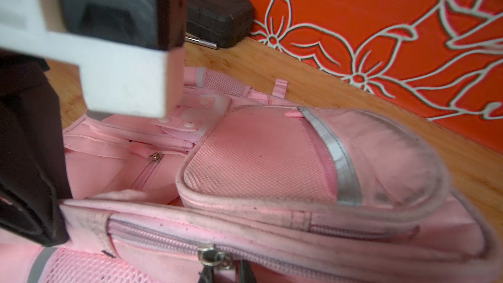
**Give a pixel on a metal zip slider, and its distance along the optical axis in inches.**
<213, 258>, 4 inches

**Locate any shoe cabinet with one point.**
This photo doesn't show any shoe cabinet.

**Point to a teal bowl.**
No teal bowl in view, so I can't say.

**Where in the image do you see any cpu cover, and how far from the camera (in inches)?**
This photo doesn't show any cpu cover.

